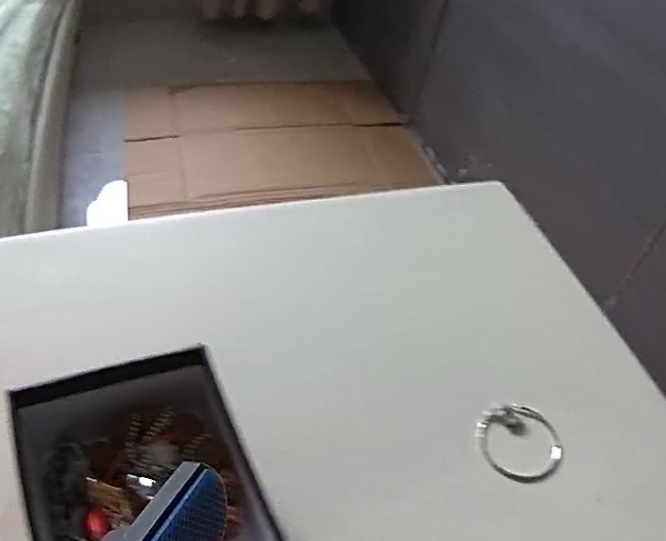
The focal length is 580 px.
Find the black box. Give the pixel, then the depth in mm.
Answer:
(150, 470), 251 mm

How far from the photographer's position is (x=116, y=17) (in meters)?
1.613

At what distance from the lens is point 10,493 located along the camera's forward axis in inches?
10.10

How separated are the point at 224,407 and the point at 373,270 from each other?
0.182 m

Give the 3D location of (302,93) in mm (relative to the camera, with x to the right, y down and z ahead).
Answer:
(-94, -459, 1468)

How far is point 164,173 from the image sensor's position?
1168mm

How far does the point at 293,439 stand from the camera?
1.018 ft

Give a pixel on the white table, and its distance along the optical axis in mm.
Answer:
(320, 302), 382 mm

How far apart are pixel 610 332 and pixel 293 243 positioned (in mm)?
243

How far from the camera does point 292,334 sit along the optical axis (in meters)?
0.362

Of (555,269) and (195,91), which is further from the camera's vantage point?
(195,91)

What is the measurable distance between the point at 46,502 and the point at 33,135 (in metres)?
0.663

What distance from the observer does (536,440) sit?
32.5cm

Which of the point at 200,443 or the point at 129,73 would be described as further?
the point at 129,73

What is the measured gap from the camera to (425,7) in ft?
4.178

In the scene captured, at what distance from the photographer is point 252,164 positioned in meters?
1.224

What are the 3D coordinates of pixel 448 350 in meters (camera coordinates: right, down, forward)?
(0.074, 0.052, 0.368)

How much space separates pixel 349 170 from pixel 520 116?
1.320ft

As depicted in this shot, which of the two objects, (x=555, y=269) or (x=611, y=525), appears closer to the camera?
(x=611, y=525)
